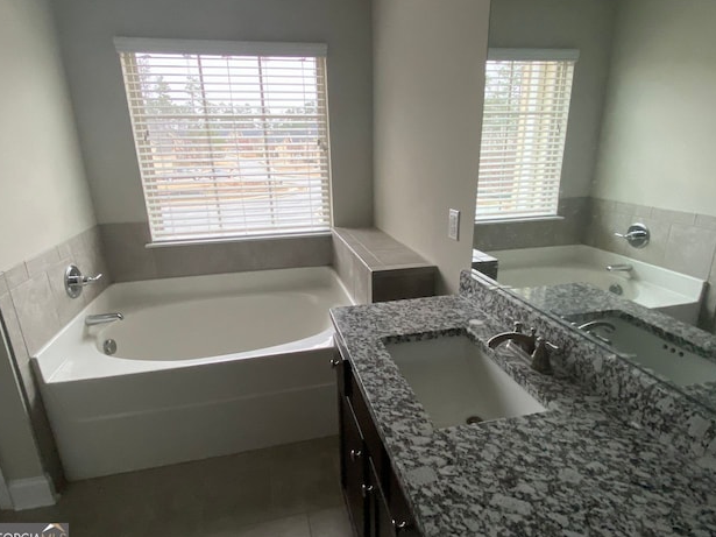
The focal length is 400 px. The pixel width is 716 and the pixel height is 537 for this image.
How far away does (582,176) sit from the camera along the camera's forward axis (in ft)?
3.70

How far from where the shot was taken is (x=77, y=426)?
6.02 ft

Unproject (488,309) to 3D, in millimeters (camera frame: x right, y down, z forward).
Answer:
(479, 150, 1475)

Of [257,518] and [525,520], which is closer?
[525,520]

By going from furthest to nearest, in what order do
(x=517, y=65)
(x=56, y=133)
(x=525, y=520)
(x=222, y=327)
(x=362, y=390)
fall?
(x=222, y=327) > (x=56, y=133) > (x=517, y=65) > (x=362, y=390) > (x=525, y=520)

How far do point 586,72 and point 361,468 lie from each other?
1.27 metres

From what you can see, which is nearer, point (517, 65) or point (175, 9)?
point (517, 65)

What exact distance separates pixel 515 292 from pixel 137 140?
2.48m

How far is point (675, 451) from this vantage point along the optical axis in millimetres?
772

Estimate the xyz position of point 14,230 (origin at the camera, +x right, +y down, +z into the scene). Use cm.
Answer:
(-150, -17, 175)

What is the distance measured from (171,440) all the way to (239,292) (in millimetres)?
1223

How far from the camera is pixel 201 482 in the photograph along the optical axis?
185 centimetres

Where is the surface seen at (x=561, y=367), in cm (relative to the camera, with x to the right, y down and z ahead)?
(55, 27, 109)

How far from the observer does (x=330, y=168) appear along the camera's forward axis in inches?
115

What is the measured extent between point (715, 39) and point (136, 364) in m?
2.25

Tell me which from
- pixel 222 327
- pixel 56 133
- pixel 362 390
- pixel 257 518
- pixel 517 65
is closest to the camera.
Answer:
pixel 362 390

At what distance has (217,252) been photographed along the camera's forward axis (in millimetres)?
2886

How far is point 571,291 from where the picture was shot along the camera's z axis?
3.90 feet

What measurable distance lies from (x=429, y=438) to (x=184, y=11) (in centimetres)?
275

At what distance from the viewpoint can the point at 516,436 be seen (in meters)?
0.84

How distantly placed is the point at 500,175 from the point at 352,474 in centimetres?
119

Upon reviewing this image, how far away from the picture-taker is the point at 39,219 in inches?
76.9
